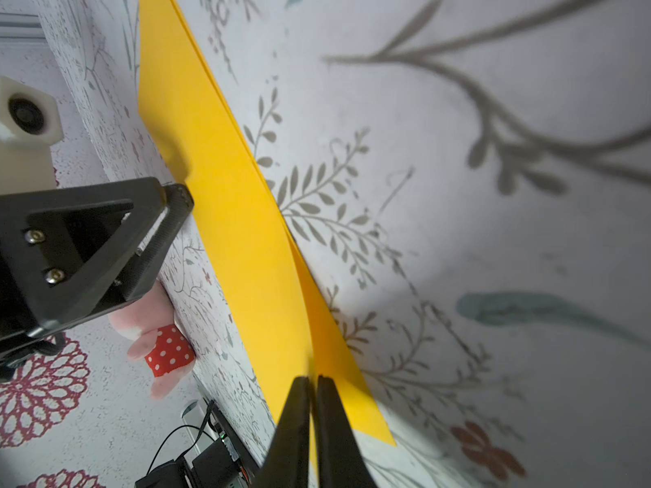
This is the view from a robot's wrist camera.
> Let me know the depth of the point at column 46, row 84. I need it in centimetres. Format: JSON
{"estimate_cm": 52.0}
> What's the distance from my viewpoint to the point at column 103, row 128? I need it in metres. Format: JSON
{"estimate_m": 0.343}
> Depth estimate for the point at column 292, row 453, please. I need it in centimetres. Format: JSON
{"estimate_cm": 6.3}
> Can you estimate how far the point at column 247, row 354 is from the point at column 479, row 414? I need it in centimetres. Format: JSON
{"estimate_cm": 16.1}
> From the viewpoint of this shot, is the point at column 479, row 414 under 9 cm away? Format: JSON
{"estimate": true}
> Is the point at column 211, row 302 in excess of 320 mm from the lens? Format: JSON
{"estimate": false}
